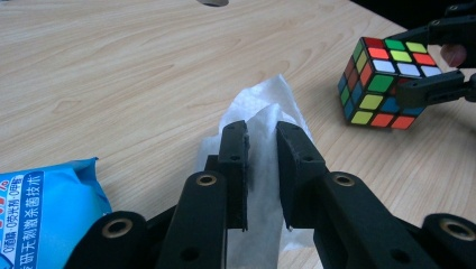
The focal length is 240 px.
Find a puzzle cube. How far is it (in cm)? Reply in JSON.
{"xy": [388, 62], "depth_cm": 18.9}
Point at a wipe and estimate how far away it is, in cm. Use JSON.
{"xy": [53, 198], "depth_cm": 9.3}
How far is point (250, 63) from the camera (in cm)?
27.3
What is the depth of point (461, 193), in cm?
20.4
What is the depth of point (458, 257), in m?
0.049
